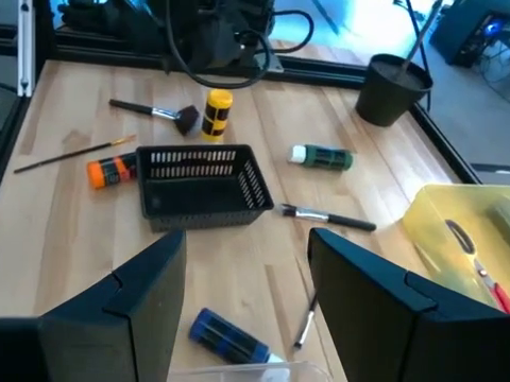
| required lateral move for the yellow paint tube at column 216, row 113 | left |
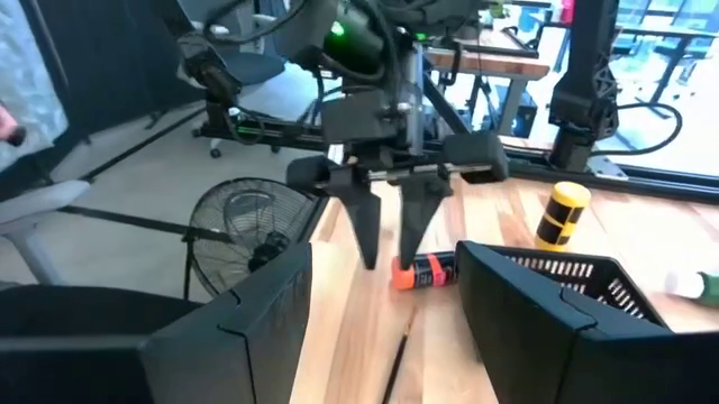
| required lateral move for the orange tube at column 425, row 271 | right |
